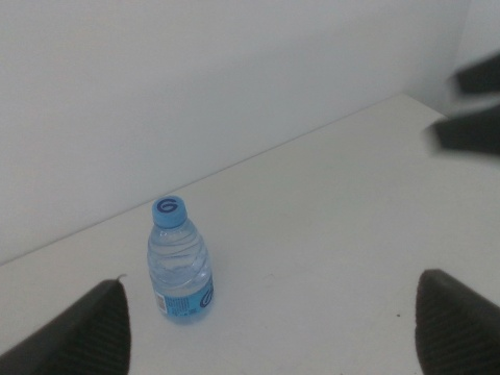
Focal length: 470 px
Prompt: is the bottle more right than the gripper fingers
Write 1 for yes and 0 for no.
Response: 0

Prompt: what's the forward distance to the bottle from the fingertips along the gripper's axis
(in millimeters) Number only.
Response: 307

